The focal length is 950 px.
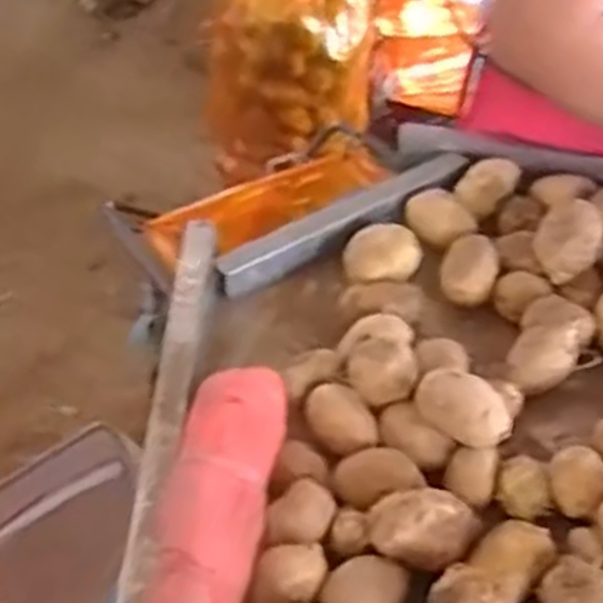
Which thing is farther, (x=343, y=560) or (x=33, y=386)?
(x=33, y=386)

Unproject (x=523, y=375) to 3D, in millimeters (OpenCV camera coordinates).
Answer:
(191, 63, 806)

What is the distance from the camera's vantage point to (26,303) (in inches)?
77.82

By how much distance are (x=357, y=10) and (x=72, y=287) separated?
0.86 metres

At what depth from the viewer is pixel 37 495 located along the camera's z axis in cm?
94.6

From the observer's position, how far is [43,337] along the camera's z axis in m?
1.96

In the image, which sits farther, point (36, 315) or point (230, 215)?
point (36, 315)

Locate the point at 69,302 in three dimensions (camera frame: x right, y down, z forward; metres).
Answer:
(-0.495, 0.003, 2.045)

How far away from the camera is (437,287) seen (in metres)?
0.93

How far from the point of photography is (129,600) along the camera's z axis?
24.69 inches

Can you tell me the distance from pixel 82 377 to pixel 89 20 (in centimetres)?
126.0

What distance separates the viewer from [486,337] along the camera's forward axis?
0.92m

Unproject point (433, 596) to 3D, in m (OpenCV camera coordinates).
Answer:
(0.089, 0.200, 0.630)

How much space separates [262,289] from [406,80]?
123.7 centimetres

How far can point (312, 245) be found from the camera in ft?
3.08

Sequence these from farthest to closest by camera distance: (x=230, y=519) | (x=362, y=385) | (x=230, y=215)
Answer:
(x=230, y=215) > (x=362, y=385) > (x=230, y=519)

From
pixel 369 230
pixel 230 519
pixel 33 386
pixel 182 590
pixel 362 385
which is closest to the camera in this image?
pixel 182 590

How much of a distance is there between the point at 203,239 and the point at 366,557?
36.6 cm

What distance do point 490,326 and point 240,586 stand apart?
400mm

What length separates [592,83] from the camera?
0.81m

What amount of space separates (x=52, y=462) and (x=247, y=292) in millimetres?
268

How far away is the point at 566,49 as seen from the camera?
0.80 m
